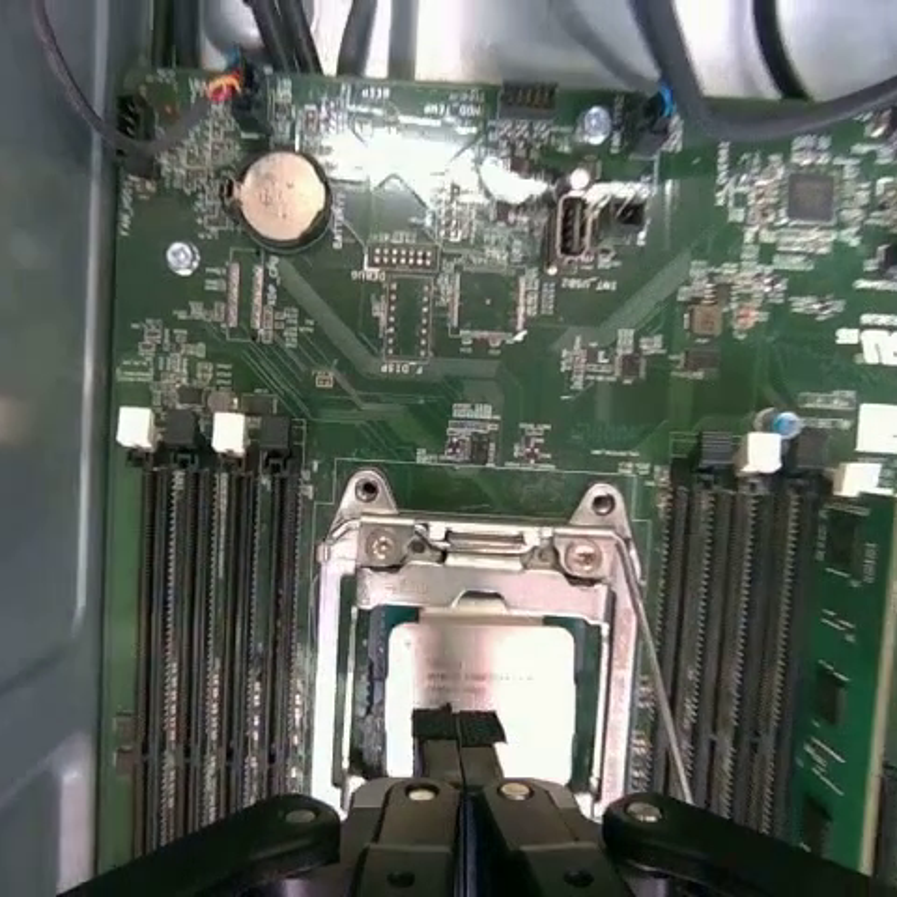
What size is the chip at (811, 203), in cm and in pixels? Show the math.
Actual size ~ 1.1 cm
Endpoints: (811, 174), (811, 221)
Size in pixels = 221 - 174 = 47 px
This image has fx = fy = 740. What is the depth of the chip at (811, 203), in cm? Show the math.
Distance from the camera = focal length * actual size / size in pixels = 740 * 1.1 / 47 = 17.3 cm
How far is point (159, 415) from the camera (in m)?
0.179
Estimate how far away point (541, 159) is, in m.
0.175
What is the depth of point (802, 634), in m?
0.175
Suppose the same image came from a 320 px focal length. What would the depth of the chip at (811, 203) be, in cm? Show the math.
Distance from the camera = focal length * actual size / size in pixels = 320 * 1.1 / 47 = 7.5 cm
